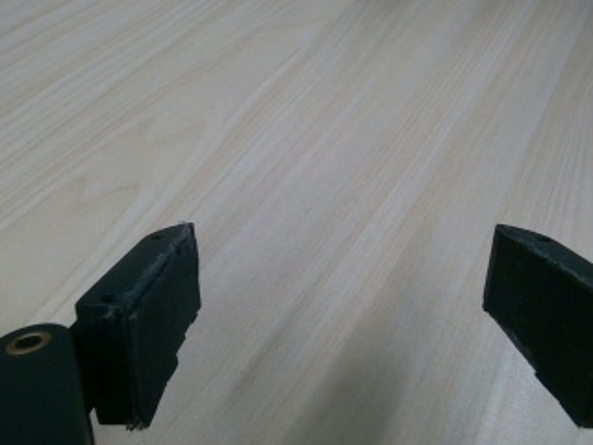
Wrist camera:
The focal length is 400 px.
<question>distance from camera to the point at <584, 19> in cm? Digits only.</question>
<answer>23</answer>
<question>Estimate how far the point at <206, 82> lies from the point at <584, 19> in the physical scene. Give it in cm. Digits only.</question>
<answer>22</answer>
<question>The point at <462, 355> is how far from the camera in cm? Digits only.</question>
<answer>13</answer>
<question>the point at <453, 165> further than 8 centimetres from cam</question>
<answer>Yes.</answer>
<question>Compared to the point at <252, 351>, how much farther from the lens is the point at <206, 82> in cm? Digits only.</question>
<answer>7</answer>
